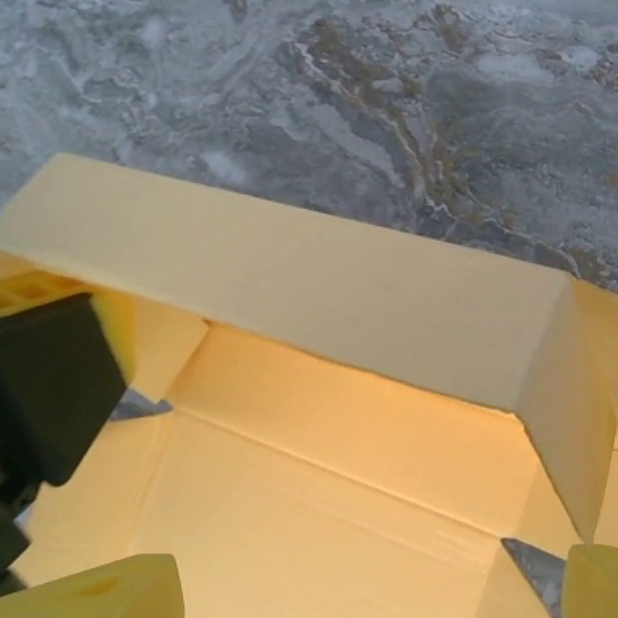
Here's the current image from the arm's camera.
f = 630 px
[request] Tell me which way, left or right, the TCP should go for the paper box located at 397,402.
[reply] Right.
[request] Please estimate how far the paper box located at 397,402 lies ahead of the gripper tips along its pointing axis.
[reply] 13 centimetres.
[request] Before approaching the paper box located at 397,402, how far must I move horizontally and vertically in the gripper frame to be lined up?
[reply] Right: 1 centimetre, down: 5 centimetres.
